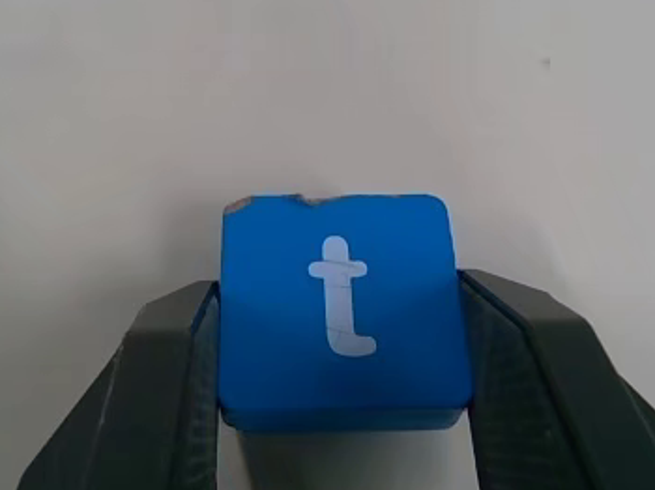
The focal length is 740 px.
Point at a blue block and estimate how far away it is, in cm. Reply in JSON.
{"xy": [341, 322], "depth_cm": 9.4}
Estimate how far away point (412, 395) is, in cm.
8.9
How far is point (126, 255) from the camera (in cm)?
11.6
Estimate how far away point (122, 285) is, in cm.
11.4
